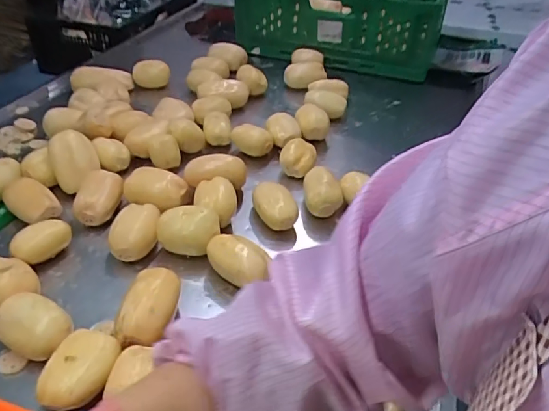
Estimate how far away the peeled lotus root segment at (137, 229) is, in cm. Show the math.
Endpoints: (133, 203), (133, 261)
Physical span ~ 9.6 cm
Span in pixels = 261 - 203 = 58 px
Focal length ~ 470 px
Distance = focal length * physical span / span in pixels = 470 * 9.6 / 58 = 77.8 cm
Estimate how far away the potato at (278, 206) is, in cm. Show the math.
Endpoints: (275, 182), (275, 231)
Physical span ~ 8.7 cm
Span in pixels = 231 - 182 = 49 px
Distance = focal length * physical span / span in pixels = 470 * 8.7 / 49 = 83.4 cm
